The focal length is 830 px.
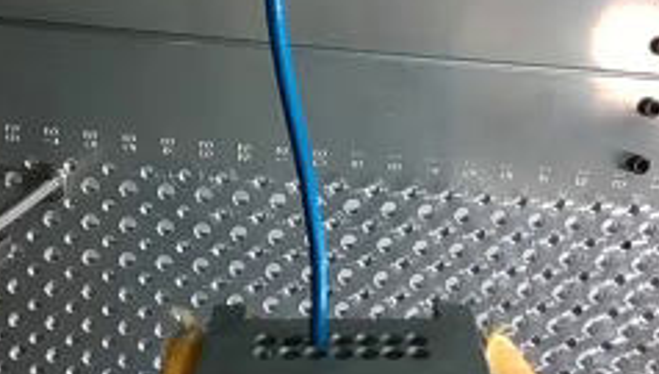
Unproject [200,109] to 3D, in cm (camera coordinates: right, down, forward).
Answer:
(-6.7, -4.0, 43.5)

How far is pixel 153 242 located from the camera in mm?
452

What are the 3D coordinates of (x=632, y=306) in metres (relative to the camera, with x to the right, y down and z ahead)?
(0.169, 0.067, 0.463)

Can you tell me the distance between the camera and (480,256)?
455 mm

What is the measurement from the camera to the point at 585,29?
16.80 inches

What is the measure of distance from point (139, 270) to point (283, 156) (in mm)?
102

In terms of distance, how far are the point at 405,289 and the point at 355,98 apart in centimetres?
10.9

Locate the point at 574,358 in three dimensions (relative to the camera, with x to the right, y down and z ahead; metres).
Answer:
(0.140, 0.098, 0.471)

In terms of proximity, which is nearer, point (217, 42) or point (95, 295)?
point (217, 42)

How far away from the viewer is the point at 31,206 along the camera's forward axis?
1.326 feet

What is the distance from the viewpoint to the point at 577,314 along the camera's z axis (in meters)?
0.47

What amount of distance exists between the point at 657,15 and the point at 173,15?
242 millimetres

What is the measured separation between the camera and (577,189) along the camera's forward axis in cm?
44.7

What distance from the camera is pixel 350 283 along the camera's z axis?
0.46 m

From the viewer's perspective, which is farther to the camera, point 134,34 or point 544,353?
point 544,353

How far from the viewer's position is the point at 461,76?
1.417 feet

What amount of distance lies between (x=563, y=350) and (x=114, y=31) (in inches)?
11.75

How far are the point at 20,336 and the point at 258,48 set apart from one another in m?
0.21

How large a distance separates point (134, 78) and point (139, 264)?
100 mm

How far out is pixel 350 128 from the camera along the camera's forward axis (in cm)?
43.8
